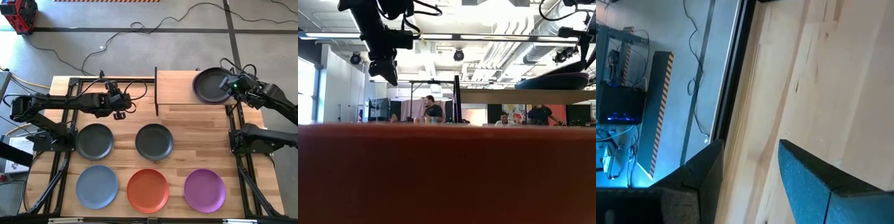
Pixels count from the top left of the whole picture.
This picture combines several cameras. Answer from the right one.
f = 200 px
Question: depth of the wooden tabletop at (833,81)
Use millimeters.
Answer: 247 millimeters

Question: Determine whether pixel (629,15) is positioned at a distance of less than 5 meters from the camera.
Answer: yes

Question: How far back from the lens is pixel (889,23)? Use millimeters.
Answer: 215 millimeters

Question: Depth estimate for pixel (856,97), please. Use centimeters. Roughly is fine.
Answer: 23 centimeters

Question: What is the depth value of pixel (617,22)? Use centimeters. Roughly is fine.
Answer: 358 centimeters

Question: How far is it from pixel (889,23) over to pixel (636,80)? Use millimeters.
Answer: 3119 millimeters

